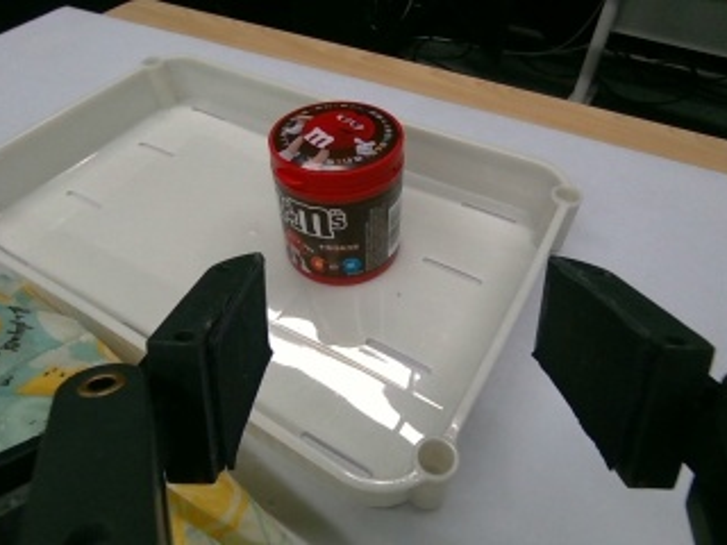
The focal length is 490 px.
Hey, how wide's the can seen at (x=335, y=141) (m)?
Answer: Roughly 0.058 metres
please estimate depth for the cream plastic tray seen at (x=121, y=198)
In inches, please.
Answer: Roughly 12.5 inches
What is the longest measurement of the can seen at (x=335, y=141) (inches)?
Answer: Roughly 3.5 inches
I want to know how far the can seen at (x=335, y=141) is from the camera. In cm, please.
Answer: Roughly 22.3 centimetres
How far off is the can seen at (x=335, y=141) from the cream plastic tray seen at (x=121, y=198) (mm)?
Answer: Roughly 172 millimetres
